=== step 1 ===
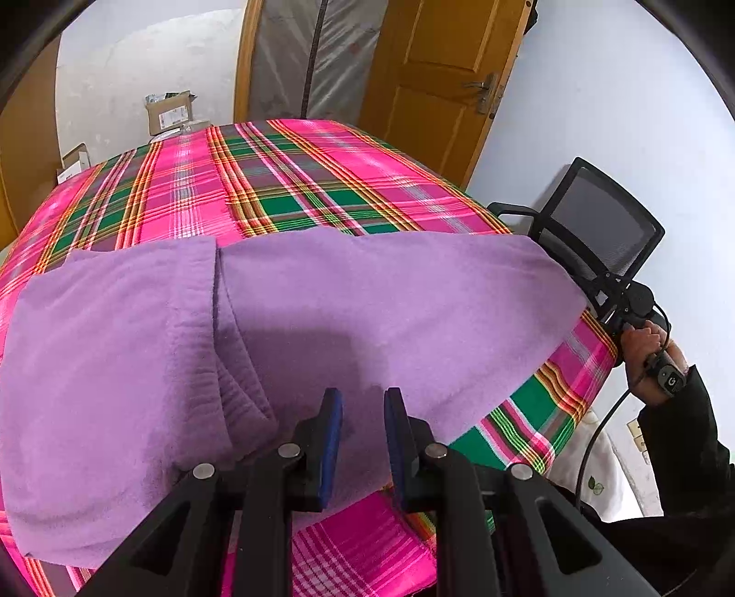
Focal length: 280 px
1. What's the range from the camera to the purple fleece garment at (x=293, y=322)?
Maybe 0.157 m.
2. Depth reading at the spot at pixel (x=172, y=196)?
0.248 m from the camera.
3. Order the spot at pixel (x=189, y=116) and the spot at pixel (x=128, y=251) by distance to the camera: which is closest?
That's the spot at pixel (x=128, y=251).
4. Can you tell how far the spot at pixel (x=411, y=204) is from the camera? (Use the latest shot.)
About 0.316 m.
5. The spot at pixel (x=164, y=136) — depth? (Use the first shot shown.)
The camera is 0.741 m from the spot at pixel (x=164, y=136).
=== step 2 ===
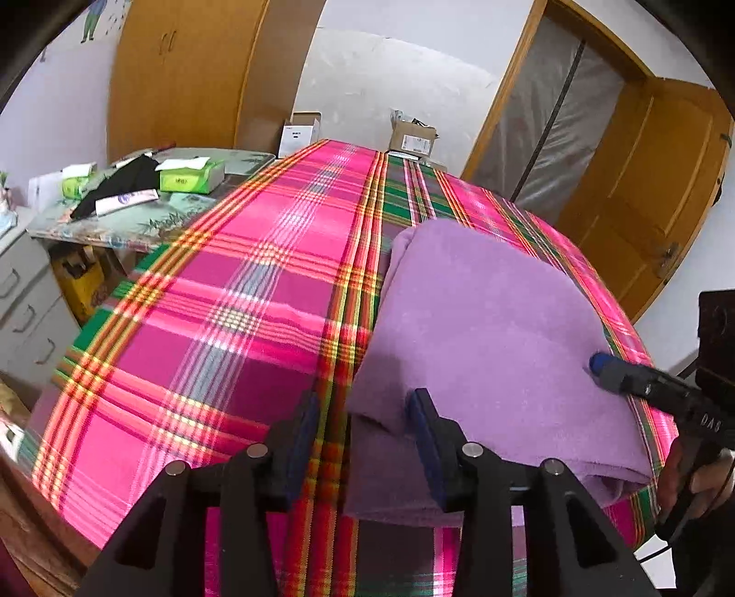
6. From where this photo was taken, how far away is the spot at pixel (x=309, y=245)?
0.230 m.
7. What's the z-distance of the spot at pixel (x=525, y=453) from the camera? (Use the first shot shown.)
0.140 m, roughly.
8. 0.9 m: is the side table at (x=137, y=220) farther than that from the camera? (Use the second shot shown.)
no
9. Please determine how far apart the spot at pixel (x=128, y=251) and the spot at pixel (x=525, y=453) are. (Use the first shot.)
0.291 m
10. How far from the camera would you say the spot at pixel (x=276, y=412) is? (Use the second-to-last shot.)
It's roughly 0.125 m from the lens.
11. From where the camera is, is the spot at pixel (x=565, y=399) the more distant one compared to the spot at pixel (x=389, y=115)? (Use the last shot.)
no
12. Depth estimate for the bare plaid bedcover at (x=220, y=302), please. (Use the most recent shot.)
Its depth is about 0.161 m.
